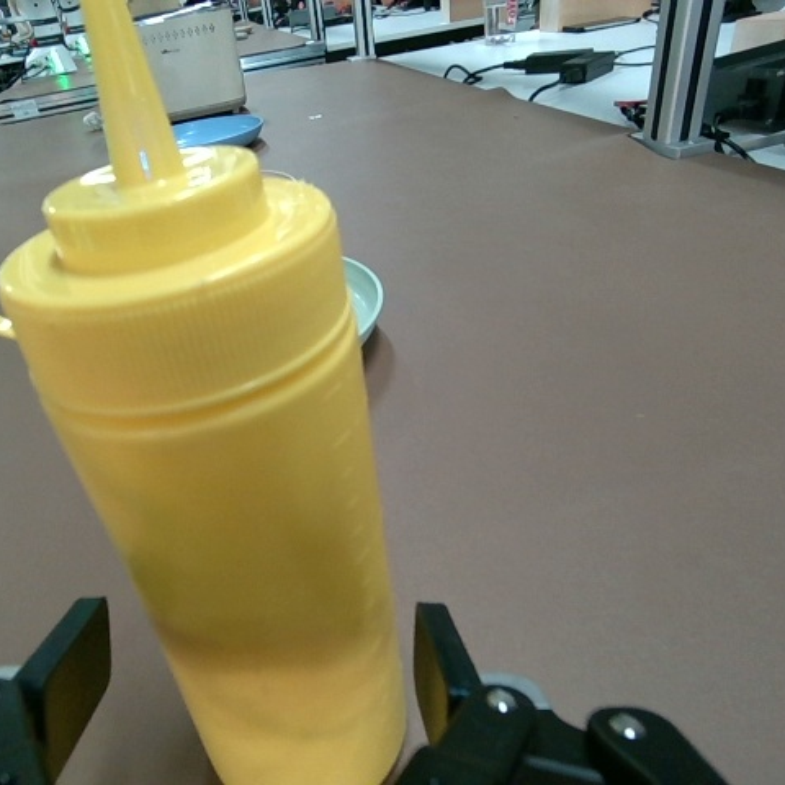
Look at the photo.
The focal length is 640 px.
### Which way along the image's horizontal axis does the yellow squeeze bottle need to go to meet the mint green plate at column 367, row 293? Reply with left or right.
right

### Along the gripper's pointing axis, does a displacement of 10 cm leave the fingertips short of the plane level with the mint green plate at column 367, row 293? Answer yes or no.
Yes

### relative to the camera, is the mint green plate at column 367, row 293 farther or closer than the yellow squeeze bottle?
farther

